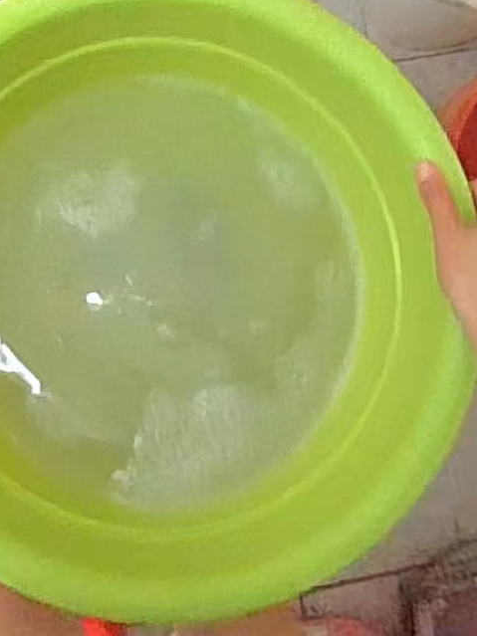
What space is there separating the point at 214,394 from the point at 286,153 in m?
0.232

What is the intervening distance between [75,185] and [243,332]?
0.681 feet

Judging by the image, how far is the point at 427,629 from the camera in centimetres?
130.0

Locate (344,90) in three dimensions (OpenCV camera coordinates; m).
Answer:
(0.085, -0.188, 0.587)

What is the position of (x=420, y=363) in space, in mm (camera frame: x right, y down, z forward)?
(144, 31, 631)

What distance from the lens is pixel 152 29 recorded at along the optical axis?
572 millimetres

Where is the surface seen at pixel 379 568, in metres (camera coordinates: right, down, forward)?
(0.240, 0.434, 1.439)

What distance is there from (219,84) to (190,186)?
4.14 inches

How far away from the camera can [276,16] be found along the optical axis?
558mm

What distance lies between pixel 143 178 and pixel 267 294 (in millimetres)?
156

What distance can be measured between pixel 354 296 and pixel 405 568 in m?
0.866

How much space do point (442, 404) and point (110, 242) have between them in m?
0.309

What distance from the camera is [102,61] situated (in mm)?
653

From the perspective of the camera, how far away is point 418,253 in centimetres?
62.2

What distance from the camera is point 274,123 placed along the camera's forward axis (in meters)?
0.679

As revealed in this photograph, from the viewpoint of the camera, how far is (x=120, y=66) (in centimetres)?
65.8

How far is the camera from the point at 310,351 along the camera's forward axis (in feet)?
2.254

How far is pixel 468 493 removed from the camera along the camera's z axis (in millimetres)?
1460
